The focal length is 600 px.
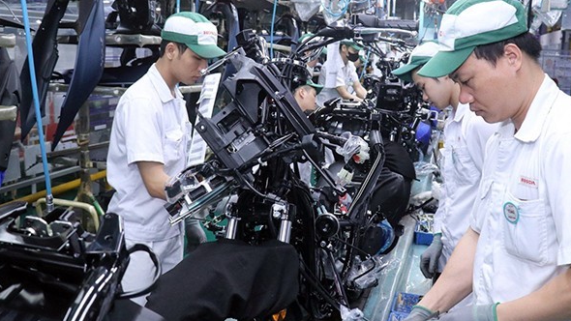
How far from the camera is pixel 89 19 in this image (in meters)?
3.26

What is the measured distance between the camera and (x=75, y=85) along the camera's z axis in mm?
3304

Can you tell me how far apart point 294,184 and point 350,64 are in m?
5.94

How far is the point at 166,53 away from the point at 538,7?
242 inches

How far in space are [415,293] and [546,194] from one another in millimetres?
3012

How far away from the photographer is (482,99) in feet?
5.24

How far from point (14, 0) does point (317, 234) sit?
4.29 m

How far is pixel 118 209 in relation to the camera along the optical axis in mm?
2927

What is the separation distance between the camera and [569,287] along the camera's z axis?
4.73ft

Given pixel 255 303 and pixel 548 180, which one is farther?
pixel 255 303

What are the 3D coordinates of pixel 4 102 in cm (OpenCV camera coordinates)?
(-169, -35, 361)

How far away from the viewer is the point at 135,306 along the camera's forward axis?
1.18 metres

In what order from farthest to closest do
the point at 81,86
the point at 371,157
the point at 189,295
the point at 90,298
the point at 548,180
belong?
the point at 371,157 → the point at 81,86 → the point at 189,295 → the point at 548,180 → the point at 90,298

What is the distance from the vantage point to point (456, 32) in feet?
5.19

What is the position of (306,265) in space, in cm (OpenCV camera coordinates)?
(9, 48, 272)

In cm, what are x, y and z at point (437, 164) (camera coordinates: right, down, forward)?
(199, 6, 780)

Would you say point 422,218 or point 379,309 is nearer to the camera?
point 379,309

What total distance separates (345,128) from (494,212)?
3307 millimetres

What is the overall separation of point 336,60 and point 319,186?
4718mm

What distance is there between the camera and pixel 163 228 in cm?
298

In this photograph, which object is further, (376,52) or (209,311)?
(376,52)

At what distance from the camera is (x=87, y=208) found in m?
3.51

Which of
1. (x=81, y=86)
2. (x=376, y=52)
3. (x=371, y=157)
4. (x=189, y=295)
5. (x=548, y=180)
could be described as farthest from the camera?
(x=376, y=52)
